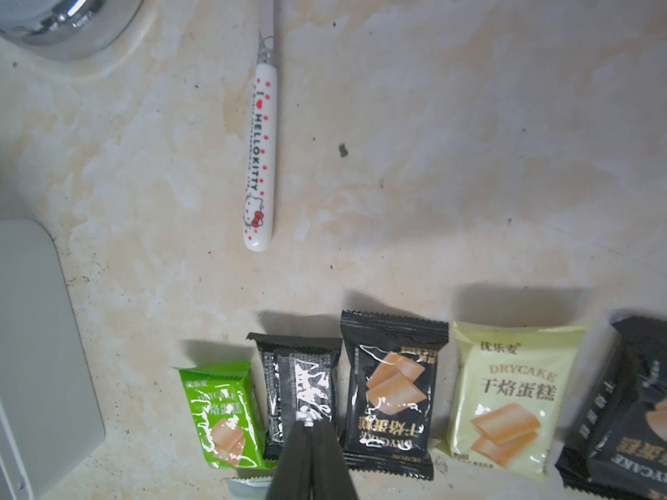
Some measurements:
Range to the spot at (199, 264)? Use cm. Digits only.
16.7

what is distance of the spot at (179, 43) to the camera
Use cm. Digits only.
14.2

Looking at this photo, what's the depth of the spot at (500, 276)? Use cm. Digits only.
13.9

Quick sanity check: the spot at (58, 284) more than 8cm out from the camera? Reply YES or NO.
YES.

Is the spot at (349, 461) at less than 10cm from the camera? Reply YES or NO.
YES.

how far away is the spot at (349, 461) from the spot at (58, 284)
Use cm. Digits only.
23.0

